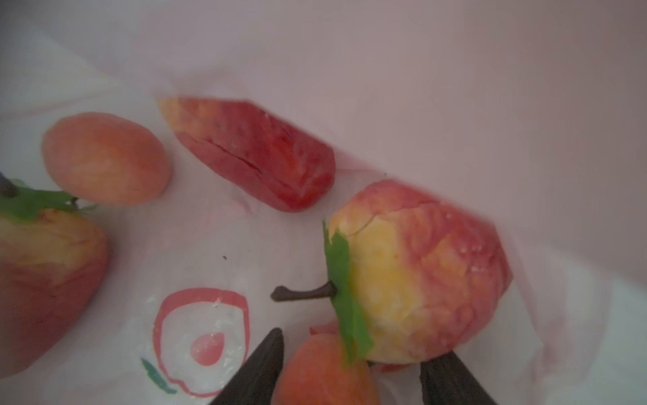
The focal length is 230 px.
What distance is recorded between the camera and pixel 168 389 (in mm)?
103

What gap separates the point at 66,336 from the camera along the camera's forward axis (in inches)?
4.38

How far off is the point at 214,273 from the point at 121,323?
0.167 feet

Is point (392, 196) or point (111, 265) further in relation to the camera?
point (111, 265)

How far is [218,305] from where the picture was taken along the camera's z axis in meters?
0.108

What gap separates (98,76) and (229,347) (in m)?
0.171

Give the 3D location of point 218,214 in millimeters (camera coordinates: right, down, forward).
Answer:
(-59, 5, 117)

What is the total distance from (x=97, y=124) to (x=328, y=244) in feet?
0.345

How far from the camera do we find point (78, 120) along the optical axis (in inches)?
3.56

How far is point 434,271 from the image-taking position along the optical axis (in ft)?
0.215

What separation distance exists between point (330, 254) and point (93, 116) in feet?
0.370

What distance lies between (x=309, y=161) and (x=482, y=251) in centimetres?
6.3

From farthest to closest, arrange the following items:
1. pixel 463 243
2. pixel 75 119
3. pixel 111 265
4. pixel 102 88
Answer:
pixel 102 88
pixel 111 265
pixel 75 119
pixel 463 243

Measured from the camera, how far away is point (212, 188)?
0.120 m

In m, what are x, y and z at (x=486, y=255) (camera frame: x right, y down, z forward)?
(0.044, 0.014, 0.065)

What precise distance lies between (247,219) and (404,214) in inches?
3.14

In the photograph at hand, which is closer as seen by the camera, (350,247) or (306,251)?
(350,247)

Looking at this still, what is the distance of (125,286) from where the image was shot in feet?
0.373

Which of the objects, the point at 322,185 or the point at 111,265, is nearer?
the point at 322,185

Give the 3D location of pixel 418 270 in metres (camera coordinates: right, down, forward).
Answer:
(0.025, 0.018, 0.065)

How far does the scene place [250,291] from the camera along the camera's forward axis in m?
0.108

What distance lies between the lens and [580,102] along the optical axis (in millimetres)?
110

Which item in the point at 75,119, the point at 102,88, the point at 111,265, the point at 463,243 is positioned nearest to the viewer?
the point at 463,243
